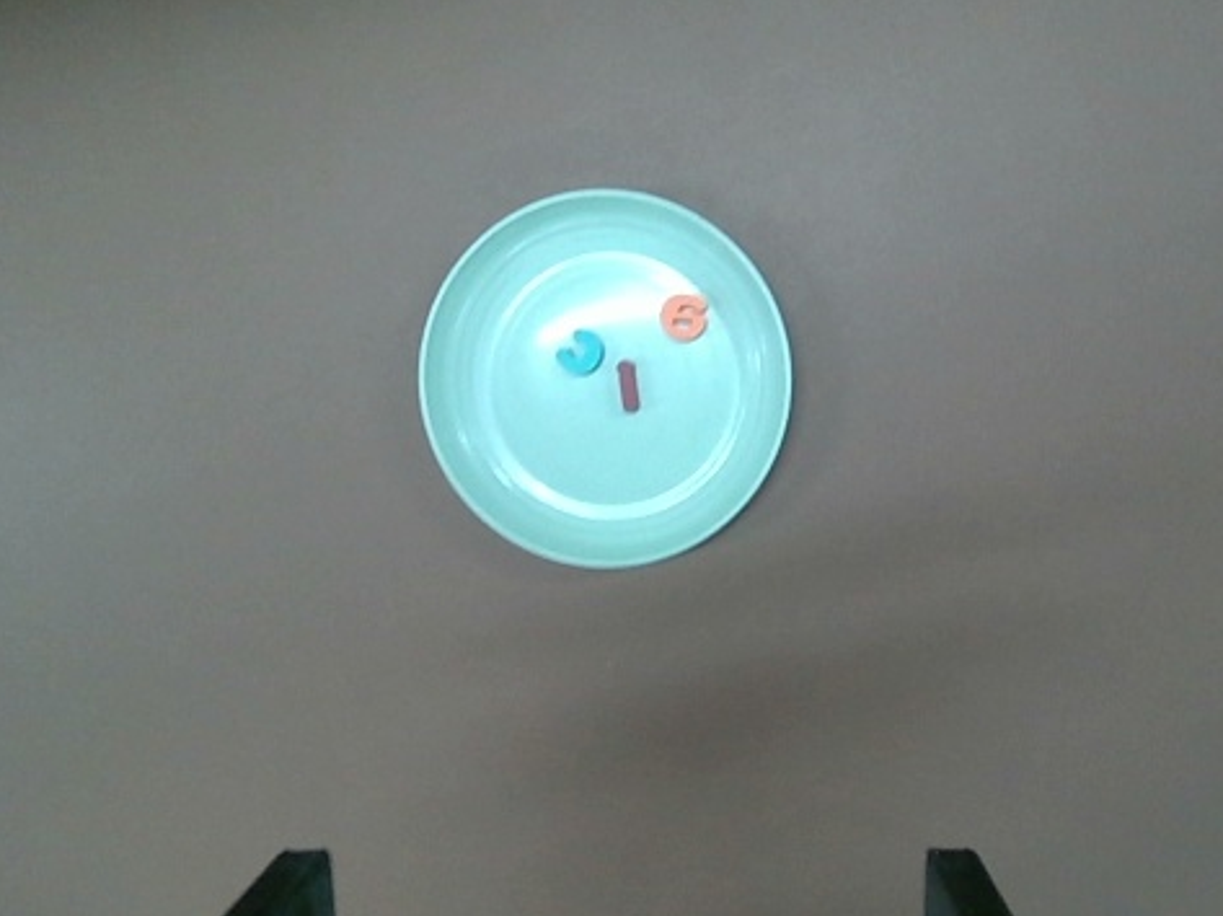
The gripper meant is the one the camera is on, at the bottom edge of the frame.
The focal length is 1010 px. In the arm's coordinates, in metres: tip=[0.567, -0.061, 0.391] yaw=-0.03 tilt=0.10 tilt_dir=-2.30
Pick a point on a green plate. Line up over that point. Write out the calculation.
Green plate: at (484, 446)
Spot straight below the gripper: (720, 493)
Error right in the picture: about -0.128 m
Error up in the picture: about 0.027 m
Picture right, in the arm's axes = (cos(yaw), sin(yaw)) = (cos(-0.03), sin(-0.03)) = (1.000, -0.030)
Picture up, in the arm's axes = (-sin(yaw), cos(yaw)) = (0.030, 1.000)
Move = error right * picture right + error up * picture up = -0.128 * (1.000, -0.030) + 0.027 * (0.030, 1.000) = (-0.127, 0.031) m
Goal = tip + move = (0.567, -0.061) + (-0.127, 0.031) = (0.440, -0.030) m
Distance to move = sqrt((-0.127)^2 + 0.031^2) = 0.131 m
Already lined up (within 0.02 m)? 0.131 >= 0.02, so no
